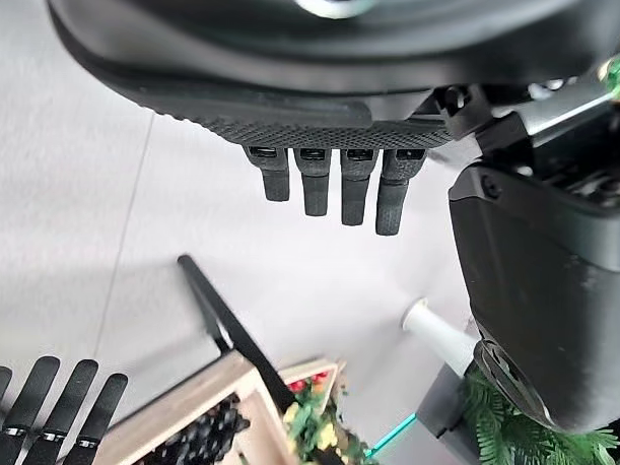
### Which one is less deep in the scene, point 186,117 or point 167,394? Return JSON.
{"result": "point 186,117"}

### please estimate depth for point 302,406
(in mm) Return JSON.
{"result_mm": 475}

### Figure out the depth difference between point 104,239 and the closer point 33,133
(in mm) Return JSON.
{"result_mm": 133}

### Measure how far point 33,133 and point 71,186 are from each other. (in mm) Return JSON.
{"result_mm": 98}

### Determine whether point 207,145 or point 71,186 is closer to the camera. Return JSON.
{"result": "point 71,186"}

